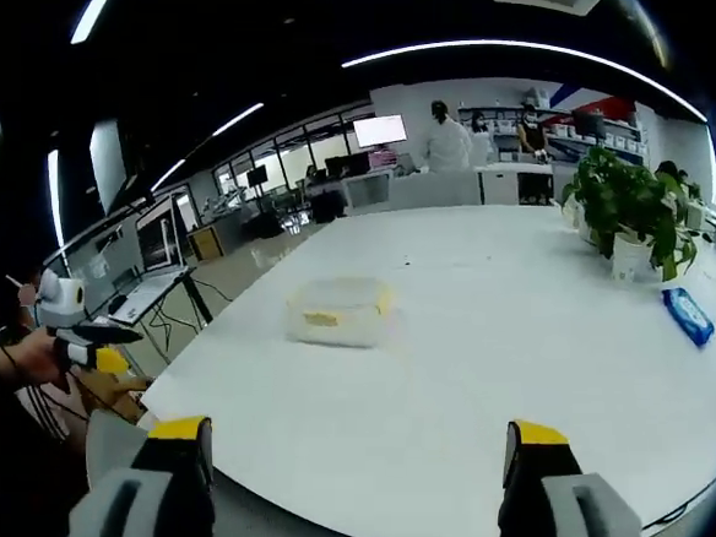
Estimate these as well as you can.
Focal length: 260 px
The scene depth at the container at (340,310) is 0.41 metres.
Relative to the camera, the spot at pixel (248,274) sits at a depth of 3.25 metres.
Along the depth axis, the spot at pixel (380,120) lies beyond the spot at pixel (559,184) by 0.61 metres.
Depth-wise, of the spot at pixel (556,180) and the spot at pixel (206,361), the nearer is the spot at pixel (206,361).
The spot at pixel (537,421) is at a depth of 0.21 metres.
